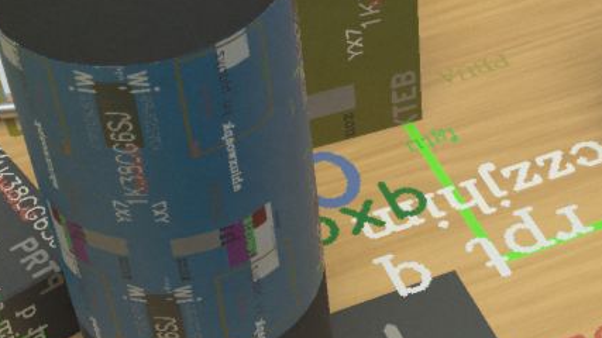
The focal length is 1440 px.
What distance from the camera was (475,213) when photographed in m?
0.496

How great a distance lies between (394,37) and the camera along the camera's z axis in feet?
1.648

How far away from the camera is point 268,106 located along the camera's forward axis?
0.359m

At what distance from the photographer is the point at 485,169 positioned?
0.512m

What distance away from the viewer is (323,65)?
501 millimetres

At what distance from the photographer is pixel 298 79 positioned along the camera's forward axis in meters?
0.372

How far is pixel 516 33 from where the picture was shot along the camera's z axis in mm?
566

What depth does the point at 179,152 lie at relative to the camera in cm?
35.2

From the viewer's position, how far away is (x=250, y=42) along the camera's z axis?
342 mm
